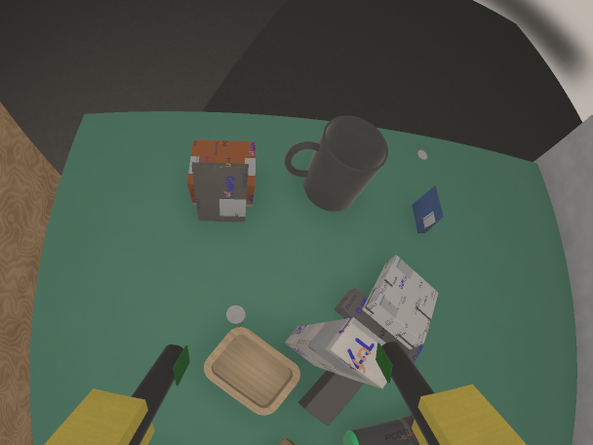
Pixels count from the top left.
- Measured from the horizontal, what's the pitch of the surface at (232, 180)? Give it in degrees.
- 74 degrees
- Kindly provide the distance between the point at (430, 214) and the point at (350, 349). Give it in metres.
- 0.30m
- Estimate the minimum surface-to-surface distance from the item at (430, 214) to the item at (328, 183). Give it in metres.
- 0.10m
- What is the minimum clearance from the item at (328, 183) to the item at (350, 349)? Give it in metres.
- 0.17m
